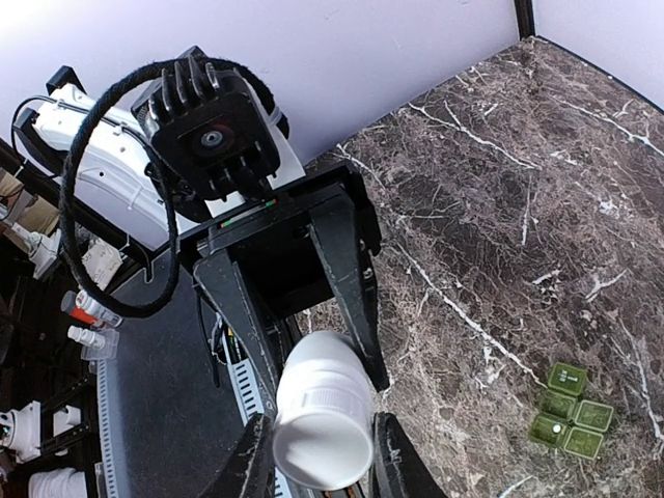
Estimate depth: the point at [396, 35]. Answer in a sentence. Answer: The point at [396, 35] lies at roughly 573 millimeters from the camera.
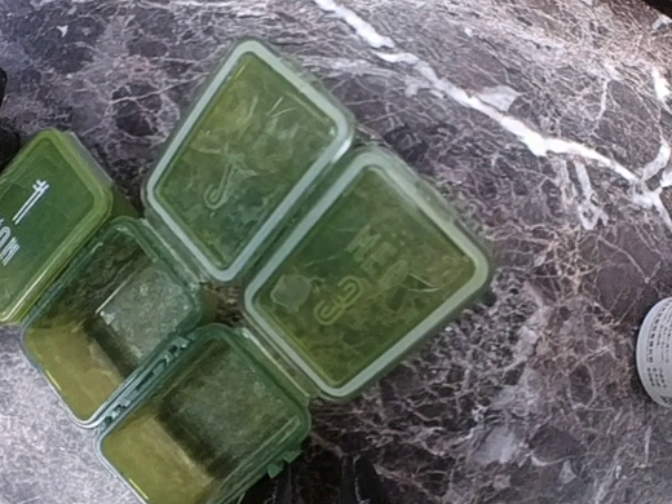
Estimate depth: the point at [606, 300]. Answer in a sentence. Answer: The point at [606, 300] lies at roughly 109 millimeters from the camera.
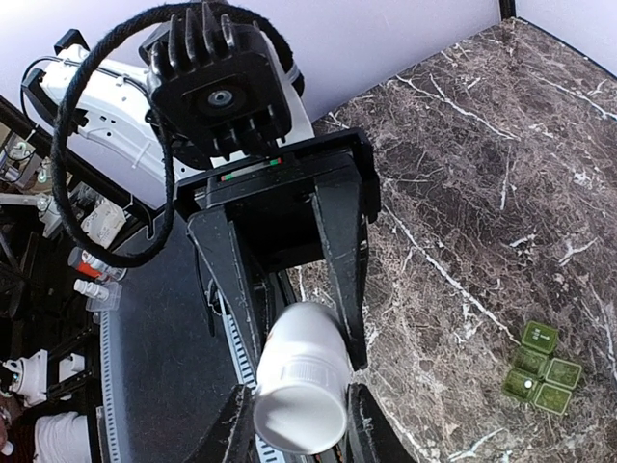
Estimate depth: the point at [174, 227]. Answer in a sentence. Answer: The point at [174, 227] lies at roughly 694 millimeters from the camera.
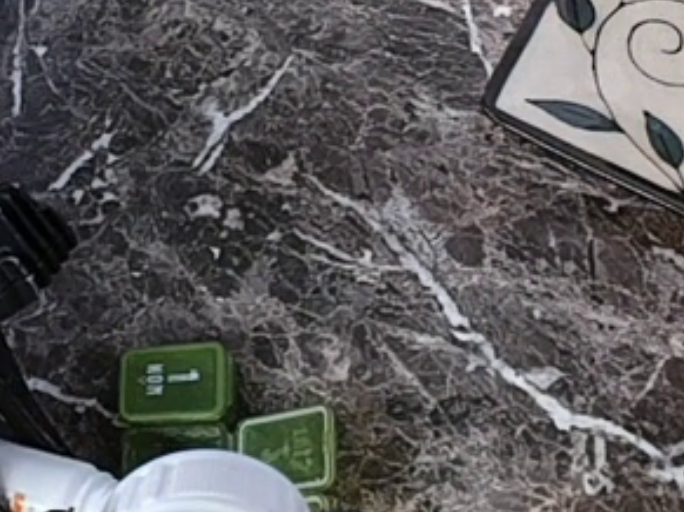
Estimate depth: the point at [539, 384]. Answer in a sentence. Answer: The point at [539, 384] lies at roughly 286 millimeters from the camera.
